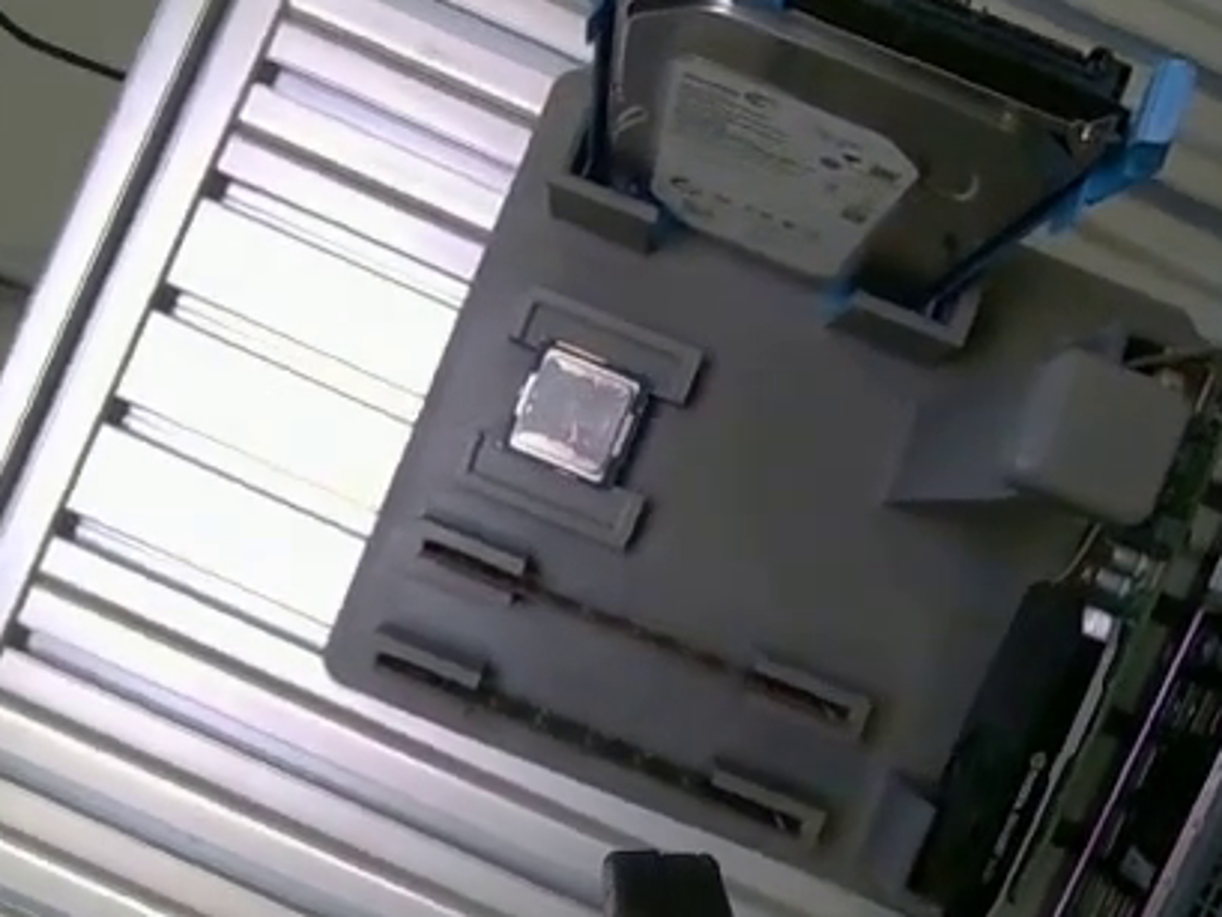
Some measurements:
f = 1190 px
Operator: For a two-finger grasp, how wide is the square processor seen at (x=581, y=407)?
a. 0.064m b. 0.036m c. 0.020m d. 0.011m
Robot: b. 0.036m
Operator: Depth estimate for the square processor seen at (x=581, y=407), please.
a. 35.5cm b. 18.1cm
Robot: a. 35.5cm
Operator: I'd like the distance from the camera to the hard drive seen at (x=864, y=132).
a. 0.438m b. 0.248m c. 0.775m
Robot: b. 0.248m
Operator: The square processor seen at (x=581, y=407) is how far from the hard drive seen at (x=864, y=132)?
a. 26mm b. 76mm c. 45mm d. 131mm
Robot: d. 131mm
